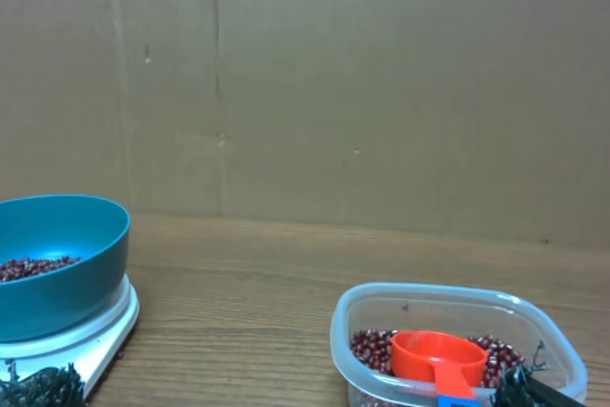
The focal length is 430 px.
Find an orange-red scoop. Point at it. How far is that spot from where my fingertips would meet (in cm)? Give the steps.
Where the fingertips would meet: pixel (288, 392), depth ≈ 9.5 cm
Orange-red scoop: pixel (420, 361), depth ≈ 27.9 cm
Forward = object depth − fingertip depth = 27.9 − 9.5 = 18.4 cm
Right of the fingertips ≈ 8.6 cm
Down from the fingertips ≈ 4.8 cm
Distance = √(forward² + right² + down²) = √(18.4² + 8.6² + 4.8²) = 20.9 cm
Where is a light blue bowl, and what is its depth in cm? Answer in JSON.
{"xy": [40, 225], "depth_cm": 42.0}
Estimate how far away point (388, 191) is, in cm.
61.0
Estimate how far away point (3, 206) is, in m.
0.400
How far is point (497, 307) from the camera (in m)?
0.336
